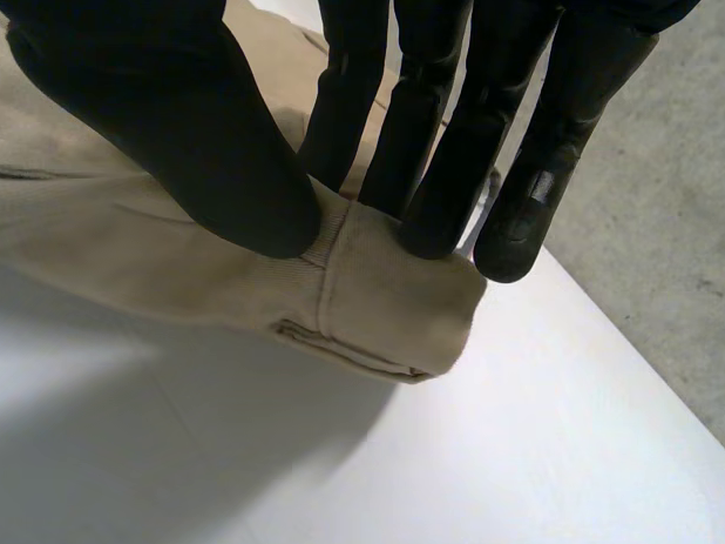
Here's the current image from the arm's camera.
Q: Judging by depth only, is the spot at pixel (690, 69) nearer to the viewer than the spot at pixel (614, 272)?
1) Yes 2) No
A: 1
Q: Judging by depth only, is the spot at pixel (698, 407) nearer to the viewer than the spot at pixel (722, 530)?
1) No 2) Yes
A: 1
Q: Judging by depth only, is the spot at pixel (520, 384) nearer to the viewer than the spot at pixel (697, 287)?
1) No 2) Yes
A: 2
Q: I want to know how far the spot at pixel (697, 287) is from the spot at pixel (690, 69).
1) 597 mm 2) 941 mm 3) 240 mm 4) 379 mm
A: 3
